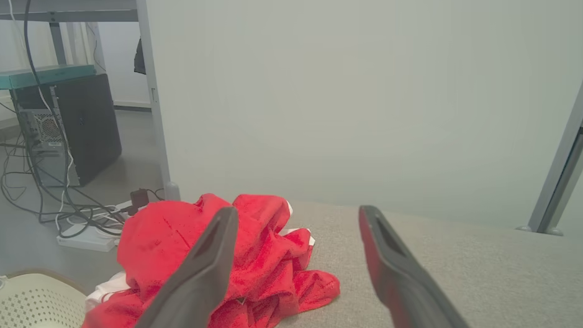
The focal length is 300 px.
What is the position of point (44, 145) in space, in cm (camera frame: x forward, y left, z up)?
(137.7, 109.4, 8.4)

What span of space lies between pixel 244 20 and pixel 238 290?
0.644 m

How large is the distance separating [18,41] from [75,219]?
214.2cm

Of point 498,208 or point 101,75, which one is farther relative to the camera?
point 101,75

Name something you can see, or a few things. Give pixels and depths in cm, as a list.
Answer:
- garment (253,272): 25.5 cm

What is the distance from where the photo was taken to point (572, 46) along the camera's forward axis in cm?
58.0

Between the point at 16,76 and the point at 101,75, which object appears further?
the point at 101,75

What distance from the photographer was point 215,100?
2.621ft

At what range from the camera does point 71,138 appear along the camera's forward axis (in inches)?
55.72

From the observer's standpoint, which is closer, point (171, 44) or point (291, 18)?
point (291, 18)

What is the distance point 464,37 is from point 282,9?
38.3cm

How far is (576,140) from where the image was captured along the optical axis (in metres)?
0.637

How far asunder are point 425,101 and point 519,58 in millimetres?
195

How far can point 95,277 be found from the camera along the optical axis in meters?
0.891

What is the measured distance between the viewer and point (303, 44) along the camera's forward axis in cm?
70.6

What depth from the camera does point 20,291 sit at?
67.5cm

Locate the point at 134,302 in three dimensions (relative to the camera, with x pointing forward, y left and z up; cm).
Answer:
(22.8, 12.1, -10.7)

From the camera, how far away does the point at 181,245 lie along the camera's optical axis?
25.9 cm
